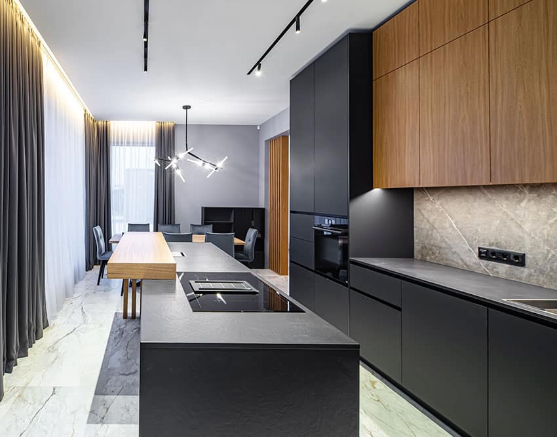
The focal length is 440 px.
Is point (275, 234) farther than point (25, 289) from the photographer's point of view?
Yes

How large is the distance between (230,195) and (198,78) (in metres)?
3.62

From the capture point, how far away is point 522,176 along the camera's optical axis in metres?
2.22

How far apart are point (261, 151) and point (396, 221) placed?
527cm

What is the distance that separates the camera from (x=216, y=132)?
856 cm

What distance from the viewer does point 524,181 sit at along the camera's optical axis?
2.21 metres

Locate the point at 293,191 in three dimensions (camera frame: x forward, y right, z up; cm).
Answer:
(497, 17, 30)

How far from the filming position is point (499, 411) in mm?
1988

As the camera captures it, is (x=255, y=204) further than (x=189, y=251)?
Yes

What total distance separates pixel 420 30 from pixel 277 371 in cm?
268

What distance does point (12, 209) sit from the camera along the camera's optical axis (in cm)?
322

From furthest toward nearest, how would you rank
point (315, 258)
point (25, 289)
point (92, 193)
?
point (92, 193), point (315, 258), point (25, 289)

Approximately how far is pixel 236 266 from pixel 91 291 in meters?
4.09

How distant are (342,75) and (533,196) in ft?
6.23

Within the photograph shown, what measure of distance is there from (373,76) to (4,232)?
3.04m

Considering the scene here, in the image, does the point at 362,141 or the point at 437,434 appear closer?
the point at 437,434

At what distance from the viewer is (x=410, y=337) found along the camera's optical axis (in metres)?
2.71

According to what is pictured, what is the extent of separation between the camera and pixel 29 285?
3.63 metres

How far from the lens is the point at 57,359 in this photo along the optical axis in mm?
3441

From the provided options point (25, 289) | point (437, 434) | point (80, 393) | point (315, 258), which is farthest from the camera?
point (315, 258)

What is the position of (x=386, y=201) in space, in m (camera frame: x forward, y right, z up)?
(3.64, 0.89, 0.14)

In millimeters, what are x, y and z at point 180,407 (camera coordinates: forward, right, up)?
(1174, -259, -500)

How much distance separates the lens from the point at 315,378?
121 cm
